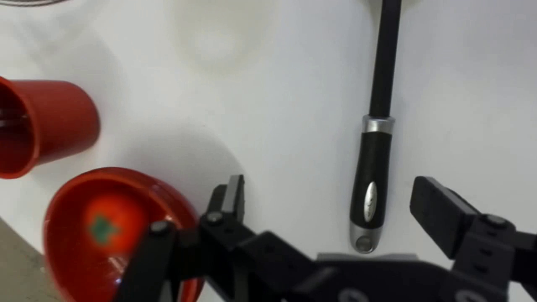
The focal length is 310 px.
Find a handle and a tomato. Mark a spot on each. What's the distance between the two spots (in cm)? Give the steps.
Handle: at (371, 180), depth ≈ 25.8 cm
Tomato: at (113, 222), depth ≈ 28.6 cm
Gap across the image ≈ 23.3 cm
Depth gap = 28.6 - 25.8 = 2.8 cm
Straight-line distance = √(gap across the image² + depth gap²) = √(23.3² + 2.8²) = 23.5 cm
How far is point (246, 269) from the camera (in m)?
0.092
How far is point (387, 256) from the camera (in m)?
0.289
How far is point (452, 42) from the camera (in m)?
0.244
